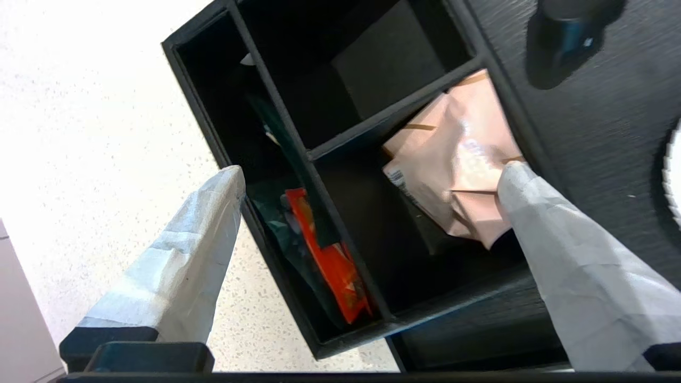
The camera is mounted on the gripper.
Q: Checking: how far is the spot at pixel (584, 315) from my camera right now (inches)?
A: Roughly 3in
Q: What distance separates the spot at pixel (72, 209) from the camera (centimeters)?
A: Roughly 42cm
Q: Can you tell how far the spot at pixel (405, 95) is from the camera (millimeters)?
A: Roughly 197mm
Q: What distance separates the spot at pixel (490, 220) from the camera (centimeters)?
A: Roughly 14cm
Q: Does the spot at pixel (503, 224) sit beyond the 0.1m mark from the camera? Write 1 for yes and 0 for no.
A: 1
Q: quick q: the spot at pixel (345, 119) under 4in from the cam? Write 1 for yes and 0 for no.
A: 0
